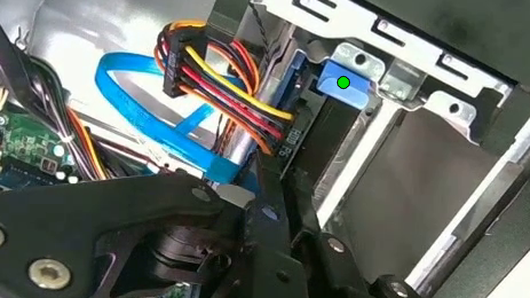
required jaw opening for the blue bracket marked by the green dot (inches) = 0.4
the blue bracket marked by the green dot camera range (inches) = 5.7
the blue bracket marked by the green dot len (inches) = 0.7
